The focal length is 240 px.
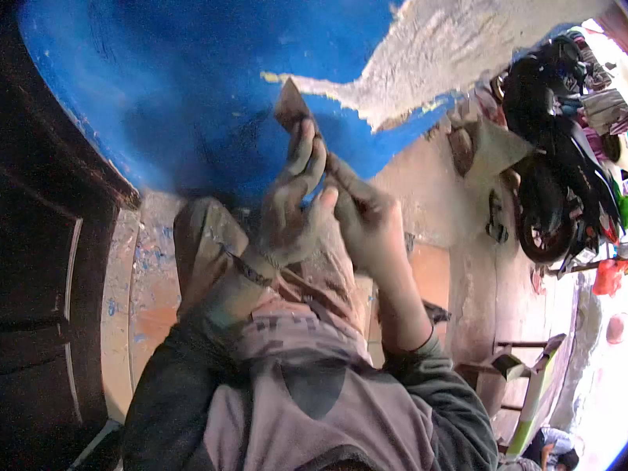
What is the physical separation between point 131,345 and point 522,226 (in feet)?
6.95

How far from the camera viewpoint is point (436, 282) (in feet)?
2.99

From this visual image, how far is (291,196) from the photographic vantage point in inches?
9.16

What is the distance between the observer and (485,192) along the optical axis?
3.566 ft

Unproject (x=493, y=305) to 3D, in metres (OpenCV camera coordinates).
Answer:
(1.039, 0.416, 1.079)

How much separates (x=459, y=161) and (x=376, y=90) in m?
1.02

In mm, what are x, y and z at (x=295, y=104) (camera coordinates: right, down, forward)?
(-21, -147, 244)

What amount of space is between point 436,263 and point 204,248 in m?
0.88

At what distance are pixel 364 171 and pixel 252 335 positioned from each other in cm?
33.9

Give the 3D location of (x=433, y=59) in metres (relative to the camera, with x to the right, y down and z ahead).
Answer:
(0.116, -0.172, 0.169)

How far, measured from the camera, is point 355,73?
0.21 metres

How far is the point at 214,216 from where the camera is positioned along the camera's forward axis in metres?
0.50

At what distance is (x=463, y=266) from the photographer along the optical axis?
39.25 inches

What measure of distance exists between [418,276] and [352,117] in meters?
0.78

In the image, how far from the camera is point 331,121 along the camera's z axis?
0.986ft

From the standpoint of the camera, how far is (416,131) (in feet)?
0.95

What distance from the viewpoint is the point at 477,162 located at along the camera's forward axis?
1038mm
